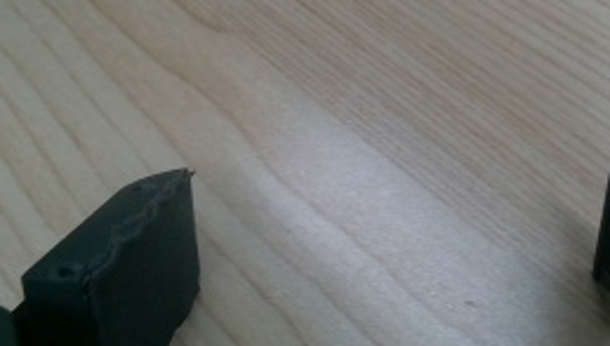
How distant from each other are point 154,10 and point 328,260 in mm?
82

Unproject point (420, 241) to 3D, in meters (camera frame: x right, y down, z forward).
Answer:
(0.024, 0.014, 0.104)

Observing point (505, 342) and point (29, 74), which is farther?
point (29, 74)

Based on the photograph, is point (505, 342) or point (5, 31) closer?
point (505, 342)

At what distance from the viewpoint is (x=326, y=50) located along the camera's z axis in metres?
0.127

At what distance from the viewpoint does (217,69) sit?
12.8cm

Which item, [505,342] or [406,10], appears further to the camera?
[406,10]

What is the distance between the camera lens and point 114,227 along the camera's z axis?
0.073 metres

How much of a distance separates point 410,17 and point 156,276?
9.1 centimetres

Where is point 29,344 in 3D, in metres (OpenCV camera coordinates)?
(-0.032, 0.020, 0.064)

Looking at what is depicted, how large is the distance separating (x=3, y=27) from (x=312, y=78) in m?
0.083

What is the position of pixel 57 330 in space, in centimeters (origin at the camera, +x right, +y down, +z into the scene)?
(-2.9, 1.9, 6.3)

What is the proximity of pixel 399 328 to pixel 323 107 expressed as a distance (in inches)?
2.07

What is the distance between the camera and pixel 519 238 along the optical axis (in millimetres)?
102

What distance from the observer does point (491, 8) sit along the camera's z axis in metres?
0.129

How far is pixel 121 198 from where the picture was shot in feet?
0.265

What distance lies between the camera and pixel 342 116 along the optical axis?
11.9 cm

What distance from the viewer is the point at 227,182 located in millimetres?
114

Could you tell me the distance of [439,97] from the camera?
119mm

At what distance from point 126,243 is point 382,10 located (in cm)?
9.2

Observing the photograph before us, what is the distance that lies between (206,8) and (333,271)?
7.8 centimetres
